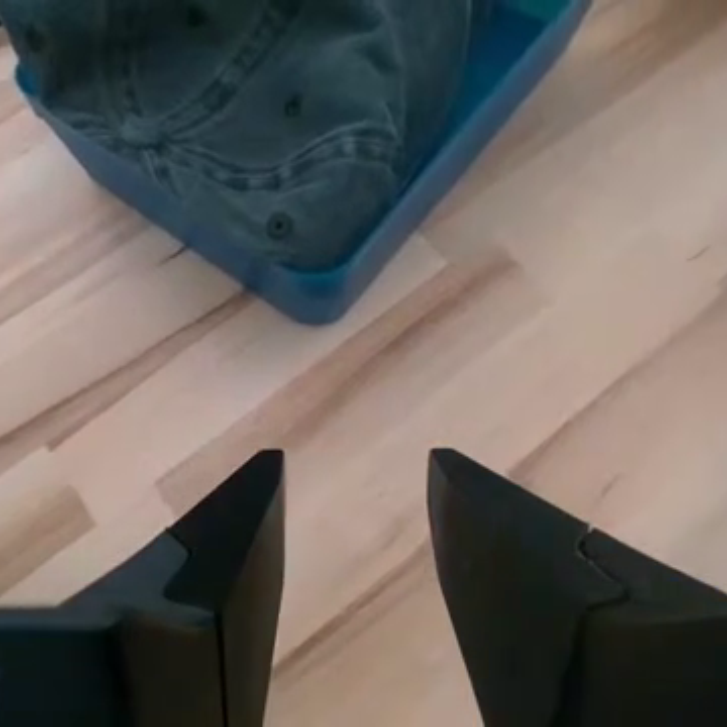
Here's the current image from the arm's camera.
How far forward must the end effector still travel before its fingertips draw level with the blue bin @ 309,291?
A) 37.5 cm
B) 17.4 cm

B

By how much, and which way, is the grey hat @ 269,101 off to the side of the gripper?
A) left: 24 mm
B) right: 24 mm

A

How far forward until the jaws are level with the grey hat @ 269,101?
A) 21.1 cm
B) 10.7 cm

A

